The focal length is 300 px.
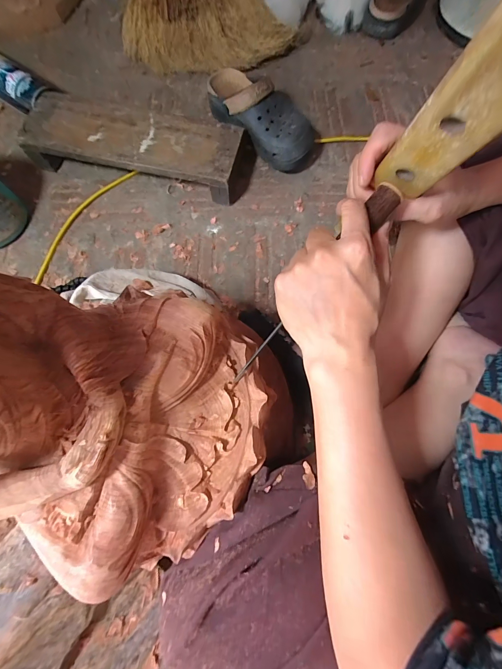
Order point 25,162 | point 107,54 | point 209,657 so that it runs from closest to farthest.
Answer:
point 209,657, point 25,162, point 107,54

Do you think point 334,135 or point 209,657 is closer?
point 209,657

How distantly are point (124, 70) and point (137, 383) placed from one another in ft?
2.119

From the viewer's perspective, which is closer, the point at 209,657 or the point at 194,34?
the point at 209,657

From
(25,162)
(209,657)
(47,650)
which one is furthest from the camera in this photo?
(25,162)

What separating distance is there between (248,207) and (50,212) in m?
0.318

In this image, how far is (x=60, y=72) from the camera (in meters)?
0.560

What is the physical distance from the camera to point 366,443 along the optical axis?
0.202 metres

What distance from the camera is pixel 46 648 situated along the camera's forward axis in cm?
27.7

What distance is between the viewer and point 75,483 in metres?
0.194

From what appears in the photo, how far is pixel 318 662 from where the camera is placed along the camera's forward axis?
0.680 feet

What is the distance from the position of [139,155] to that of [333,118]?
1.152ft

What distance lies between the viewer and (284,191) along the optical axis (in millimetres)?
492

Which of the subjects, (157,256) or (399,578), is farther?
(157,256)

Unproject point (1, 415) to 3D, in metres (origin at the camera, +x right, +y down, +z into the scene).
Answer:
(-0.139, 0.045, 0.173)

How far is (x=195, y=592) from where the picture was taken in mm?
224

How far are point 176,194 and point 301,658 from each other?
1.802 feet

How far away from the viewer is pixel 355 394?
20.7 cm

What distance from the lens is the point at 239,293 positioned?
443mm

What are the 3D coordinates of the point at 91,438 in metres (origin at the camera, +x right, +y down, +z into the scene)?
(-0.106, 0.068, 0.205)

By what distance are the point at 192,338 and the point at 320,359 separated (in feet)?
0.313

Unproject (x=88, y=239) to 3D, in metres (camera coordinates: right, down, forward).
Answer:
(-0.252, -0.149, 0.467)

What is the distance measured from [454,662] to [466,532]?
0.126m
